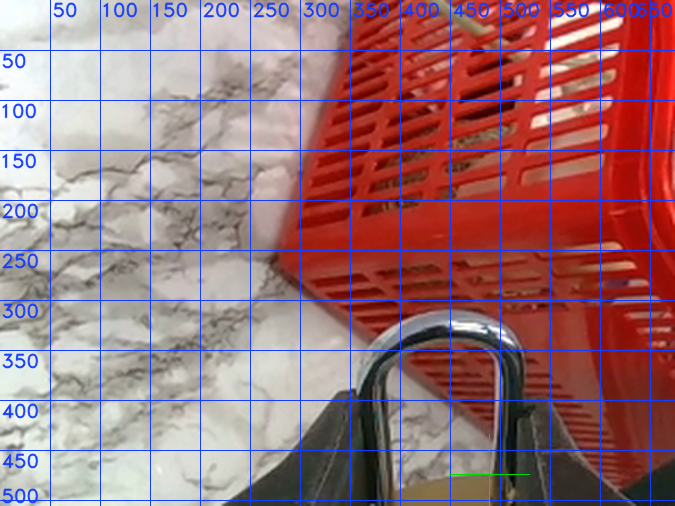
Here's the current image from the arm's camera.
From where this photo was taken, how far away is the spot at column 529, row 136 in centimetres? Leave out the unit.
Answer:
39.2
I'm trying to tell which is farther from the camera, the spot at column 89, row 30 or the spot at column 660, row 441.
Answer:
spot at column 660, row 441
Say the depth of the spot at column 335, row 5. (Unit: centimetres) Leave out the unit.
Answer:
58.1
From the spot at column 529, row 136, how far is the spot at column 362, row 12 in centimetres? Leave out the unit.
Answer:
21.8
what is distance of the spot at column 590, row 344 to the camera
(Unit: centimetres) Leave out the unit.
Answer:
44.5
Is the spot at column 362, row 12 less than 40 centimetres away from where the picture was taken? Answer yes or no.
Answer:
No
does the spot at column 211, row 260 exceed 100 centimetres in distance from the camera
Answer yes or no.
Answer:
No
